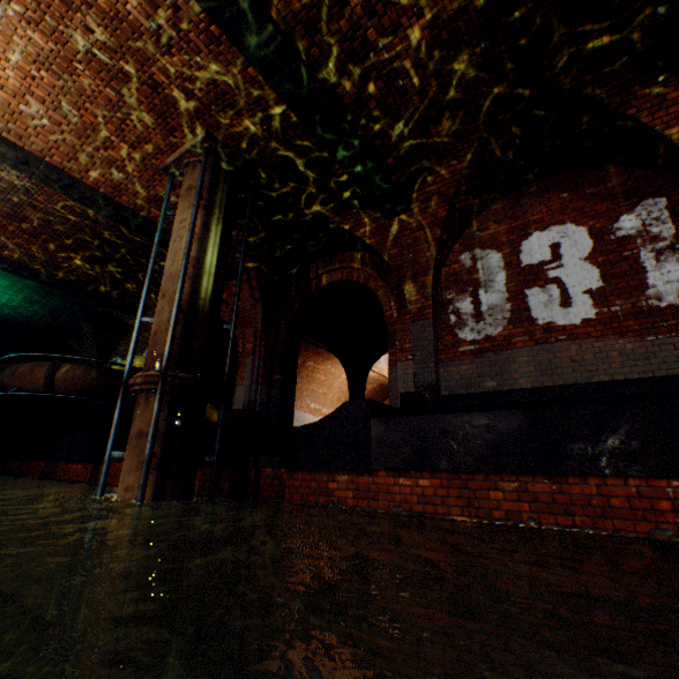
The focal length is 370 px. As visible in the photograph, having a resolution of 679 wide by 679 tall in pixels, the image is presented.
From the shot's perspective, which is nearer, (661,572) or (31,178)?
(661,572)

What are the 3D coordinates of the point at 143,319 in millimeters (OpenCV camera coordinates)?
(-3259, -335, 6026)

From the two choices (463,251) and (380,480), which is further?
(463,251)

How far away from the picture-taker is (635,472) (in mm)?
3557

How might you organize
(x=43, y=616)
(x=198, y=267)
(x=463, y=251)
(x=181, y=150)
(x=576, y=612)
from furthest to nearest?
(x=43, y=616) → (x=463, y=251) → (x=181, y=150) → (x=198, y=267) → (x=576, y=612)

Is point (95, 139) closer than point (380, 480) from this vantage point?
No

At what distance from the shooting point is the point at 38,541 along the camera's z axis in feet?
33.0

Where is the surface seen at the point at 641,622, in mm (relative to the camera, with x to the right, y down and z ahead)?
(2605, 2452, 3301)

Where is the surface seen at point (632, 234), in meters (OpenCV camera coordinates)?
(4.78, -1.71, 6.20)

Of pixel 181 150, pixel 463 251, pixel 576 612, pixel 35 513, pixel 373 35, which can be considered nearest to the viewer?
pixel 576 612

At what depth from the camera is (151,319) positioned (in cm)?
605

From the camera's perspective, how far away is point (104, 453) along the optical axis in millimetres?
9767

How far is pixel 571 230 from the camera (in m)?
6.75

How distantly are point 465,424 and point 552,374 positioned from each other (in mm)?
2663

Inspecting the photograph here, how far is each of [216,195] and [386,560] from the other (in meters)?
6.33

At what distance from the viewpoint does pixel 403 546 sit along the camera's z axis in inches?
181

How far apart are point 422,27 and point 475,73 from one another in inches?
43.0

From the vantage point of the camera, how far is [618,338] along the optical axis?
19.3 feet

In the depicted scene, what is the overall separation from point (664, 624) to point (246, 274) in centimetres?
968

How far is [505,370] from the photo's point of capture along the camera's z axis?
21.9 feet

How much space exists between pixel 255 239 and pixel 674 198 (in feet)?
26.5

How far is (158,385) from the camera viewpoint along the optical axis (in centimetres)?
501

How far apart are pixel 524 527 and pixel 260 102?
664 centimetres
